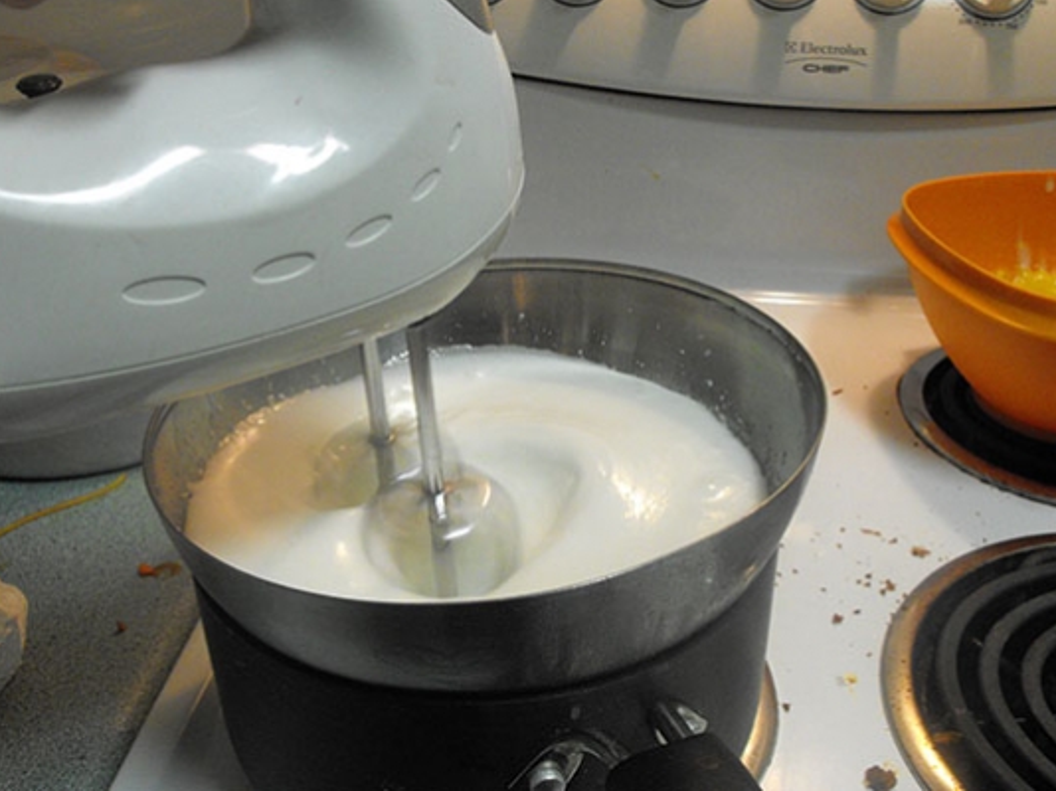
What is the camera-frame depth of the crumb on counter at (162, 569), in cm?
46.5
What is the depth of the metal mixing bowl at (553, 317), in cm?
31.2
